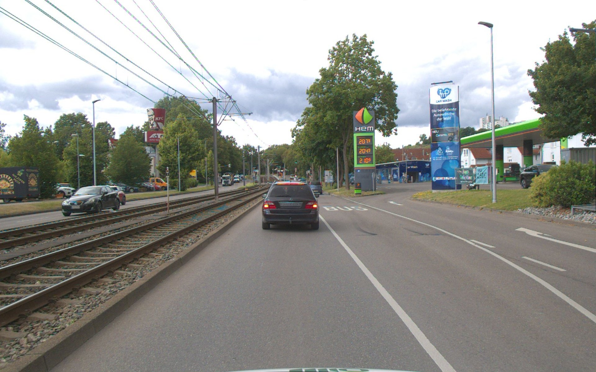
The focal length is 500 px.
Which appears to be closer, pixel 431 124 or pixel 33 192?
pixel 431 124

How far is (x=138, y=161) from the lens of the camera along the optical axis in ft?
242

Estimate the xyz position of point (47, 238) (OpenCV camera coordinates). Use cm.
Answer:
(-676, 141, 1324)

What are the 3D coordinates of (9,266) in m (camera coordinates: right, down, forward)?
(-5.20, 1.42, 8.90)

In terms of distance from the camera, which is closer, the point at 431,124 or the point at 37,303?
the point at 37,303

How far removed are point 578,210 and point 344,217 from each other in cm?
882

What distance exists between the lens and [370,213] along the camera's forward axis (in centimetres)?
2420

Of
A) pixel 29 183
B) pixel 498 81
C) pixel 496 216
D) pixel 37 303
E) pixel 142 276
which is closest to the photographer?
pixel 37 303

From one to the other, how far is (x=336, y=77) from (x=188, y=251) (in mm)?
41630

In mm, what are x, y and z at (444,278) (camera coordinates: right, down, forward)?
(2286, 1466, 8080)

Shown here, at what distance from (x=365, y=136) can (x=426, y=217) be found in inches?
1127

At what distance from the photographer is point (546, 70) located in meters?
24.3

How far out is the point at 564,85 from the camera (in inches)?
897

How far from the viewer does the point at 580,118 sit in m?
22.6

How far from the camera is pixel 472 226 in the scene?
16.3m

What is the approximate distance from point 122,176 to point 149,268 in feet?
229

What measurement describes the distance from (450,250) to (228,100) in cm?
2787

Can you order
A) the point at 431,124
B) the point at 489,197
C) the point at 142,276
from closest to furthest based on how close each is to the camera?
the point at 142,276 < the point at 489,197 < the point at 431,124

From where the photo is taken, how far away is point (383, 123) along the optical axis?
55004 millimetres

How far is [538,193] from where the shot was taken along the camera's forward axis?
62.9ft

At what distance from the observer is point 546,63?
79.4ft

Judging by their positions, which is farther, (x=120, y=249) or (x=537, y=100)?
(x=537, y=100)

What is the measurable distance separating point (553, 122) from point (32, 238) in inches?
905
